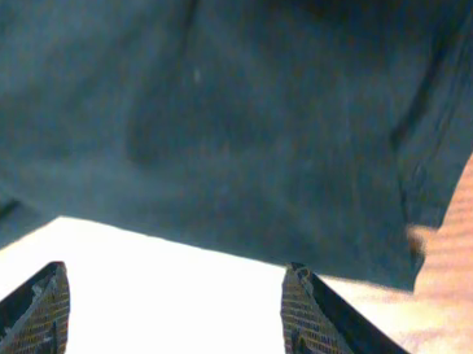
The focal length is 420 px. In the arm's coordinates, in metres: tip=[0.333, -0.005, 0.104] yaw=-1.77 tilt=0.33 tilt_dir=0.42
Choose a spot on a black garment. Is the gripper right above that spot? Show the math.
Black garment: at (204, 78)
Spot straight below the gripper: (223, 174)
Error right in the image ≈ -0.009 m
Error up in the image ≈ 0.047 m
Image right, in the arm's axes = (cos(yaw), sin(yaw)) = (cos(-1.77), sin(-1.77)) = (-0.198, -0.980)
Image up, in the arm's axes = (-sin(yaw), cos(yaw)) = (0.980, -0.198)
Move = error right · image right + error up · image up = -0.009 · (-0.198, -0.980) + 0.047 · (0.980, -0.198) = (0.048, 0.000) m
Target = tip + move = (0.333, -0.005) + (0.048, 0.000) = (0.381, -0.005) m
Length of the move = √(0.048² + 0.000²) = 0.048 m
Lined up (within 0.02 m)? 0.048 ≥ 0.02, so no
